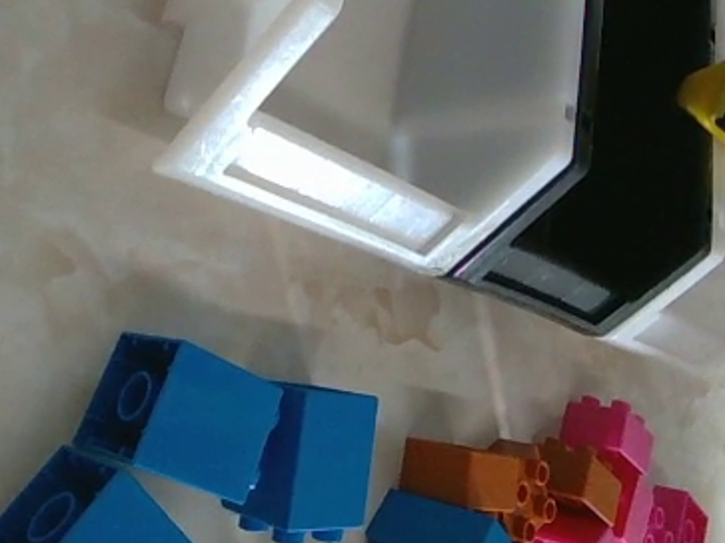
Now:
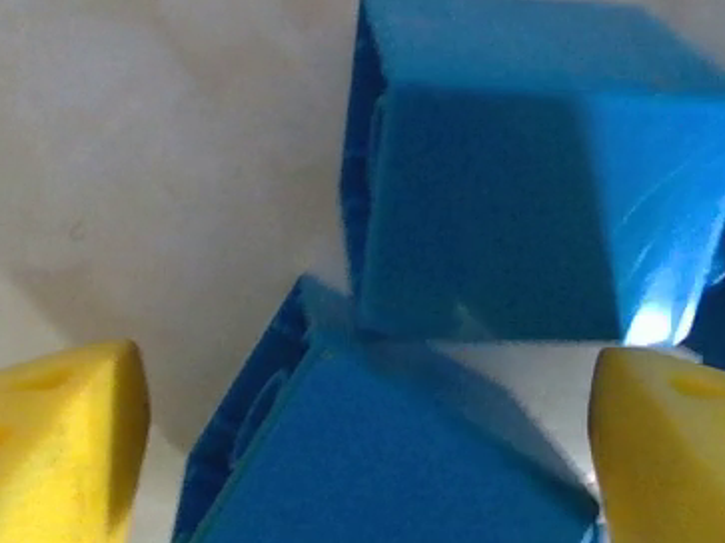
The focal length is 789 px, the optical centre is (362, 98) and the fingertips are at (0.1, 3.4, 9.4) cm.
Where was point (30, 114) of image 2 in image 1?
out of view
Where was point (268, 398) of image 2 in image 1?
[59, 505]
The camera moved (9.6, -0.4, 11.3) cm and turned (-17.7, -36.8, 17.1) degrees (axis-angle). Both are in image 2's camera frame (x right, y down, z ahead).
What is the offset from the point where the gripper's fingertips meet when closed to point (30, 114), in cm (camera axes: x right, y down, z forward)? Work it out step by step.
In image 1: out of view, so can't triangulate
Estimated depth ≈ 10.9 cm
Right of the camera = (x − centre x) × depth ÷ focal length = (30 − 362) × 10.9 ÷ 789 = -4.6 cm
Down from the camera = (y − centre y) × depth ÷ focal length = (114 − 98) × 10.9 ÷ 789 = 0.2 cm
Offset = (right, down, depth) − fingertips = (-4.6, 0.2, 10.9) − (0.1, 3.4, 9.4) = (-4.7, -3.2, 1.5) cm
Between the fingers? no
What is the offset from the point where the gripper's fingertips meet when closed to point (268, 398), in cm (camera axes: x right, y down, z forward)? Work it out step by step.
In image 1: (59, 505)
Lens distortion: small
Corrected for the turn = (59, 505) rotated by (17.7, 36.8, -17.1) degrees = (673, 219)
Disparity in x = 673 − 268 = 405 px
Pixels from centre = 673 − 362 = 311 px
Depth = (focal length × move right − pixels from centre × move ahead) ÷ disparity = (789 × 9.6 − 311 × 11.3) ÷ 405 = (7574.4 − 3514.3) ÷ 405 = 4060.1 ÷ 405 = 10.0 cm
Right of the camera = (x − centre x) × depth ÷ focal length = (268 − 362) × 10.0 ÷ 789 = -1.2 cm
Down from the camera = (y − centre y) × depth ÷ focal length = (398 − 98) × 10.0 ÷ 789 = 3.8 cm
Offset = (right, down, depth) − fingertips = (-1.2, 3.8, 10.0) − (0.1, 3.4, 9.4) = (-1.3, 0.4, 0.6) cm
Between the fingers? yes
